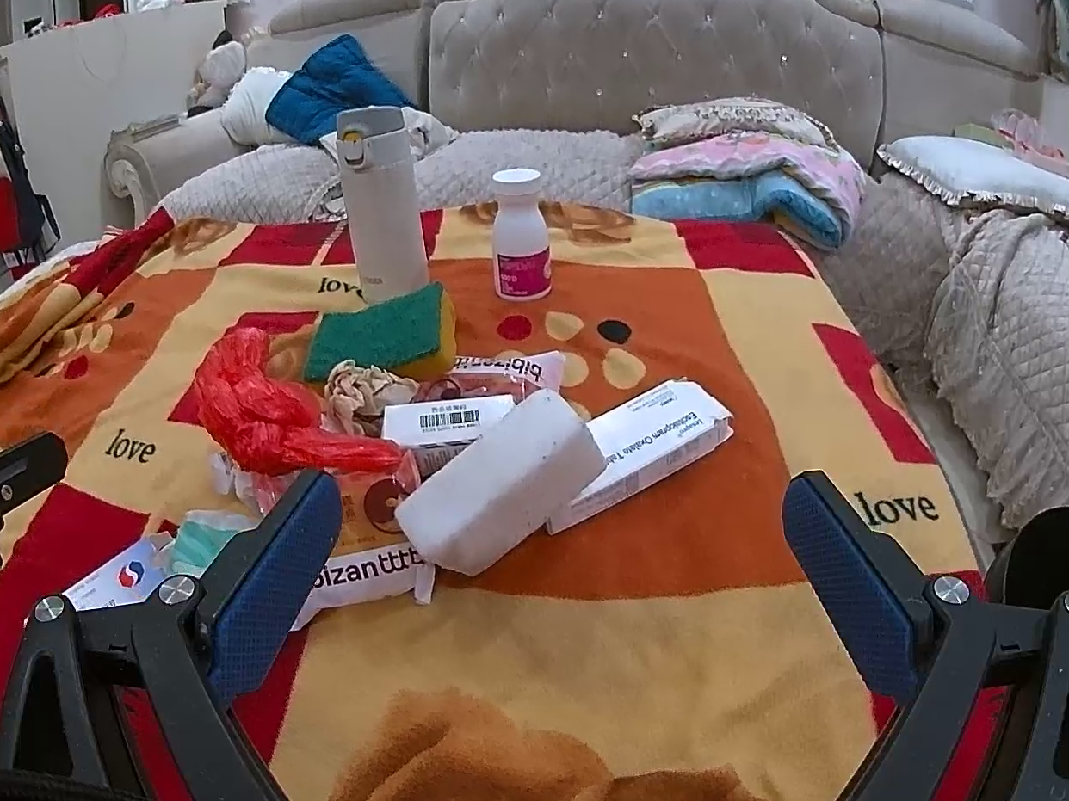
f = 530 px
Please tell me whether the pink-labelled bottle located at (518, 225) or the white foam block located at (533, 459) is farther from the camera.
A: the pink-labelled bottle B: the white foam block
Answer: A
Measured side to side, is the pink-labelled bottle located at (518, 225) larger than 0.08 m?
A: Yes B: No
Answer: B
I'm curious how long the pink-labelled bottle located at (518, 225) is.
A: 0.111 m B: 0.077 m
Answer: A
